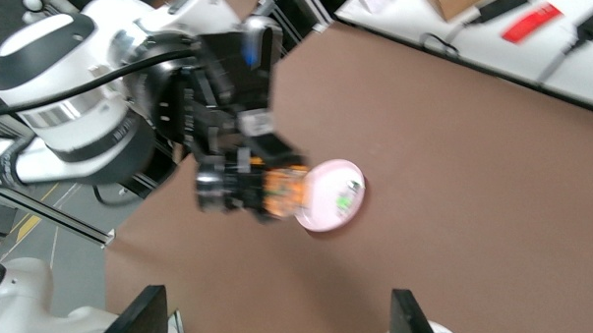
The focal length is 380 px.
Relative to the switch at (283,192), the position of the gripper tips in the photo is lower.
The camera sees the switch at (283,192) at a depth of 32.4 cm.
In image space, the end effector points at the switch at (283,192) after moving up.
